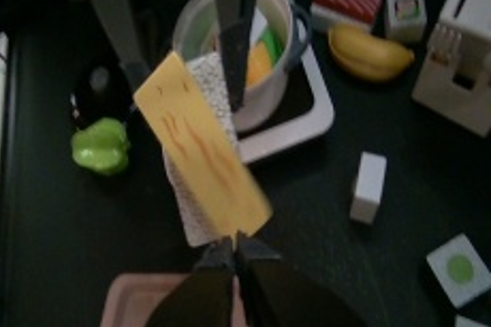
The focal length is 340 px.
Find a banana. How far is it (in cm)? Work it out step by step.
Pixel: (366, 56)
Edge pixels: (330, 41), (403, 70)
Size in pixels = sqrt((403 - 330)^2 + (70 - 41)^2) = 79 px
True size ≈ 8.4 cm
Depth = focal length * true size / size in pixels = 340 * 8.4 / 79 = 36.2 cm
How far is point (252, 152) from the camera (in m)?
0.348
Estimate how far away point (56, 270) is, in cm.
39.2
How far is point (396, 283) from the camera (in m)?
0.305
